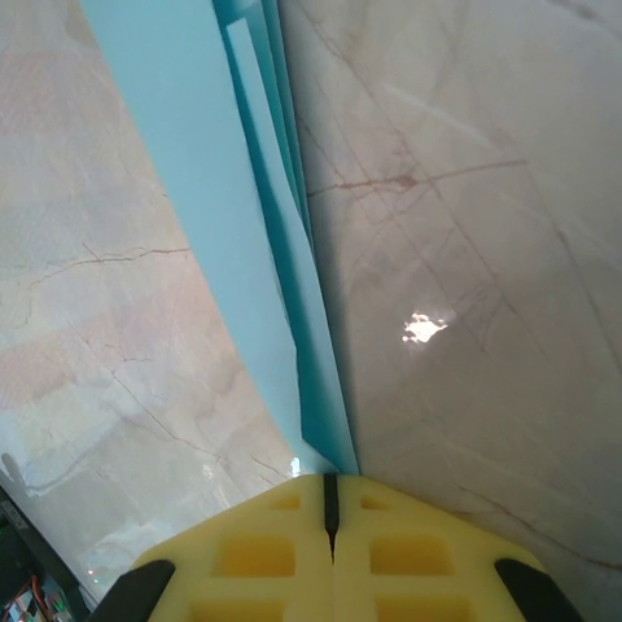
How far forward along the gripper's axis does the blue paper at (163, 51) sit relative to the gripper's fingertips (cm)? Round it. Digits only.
2
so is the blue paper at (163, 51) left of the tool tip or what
Yep.
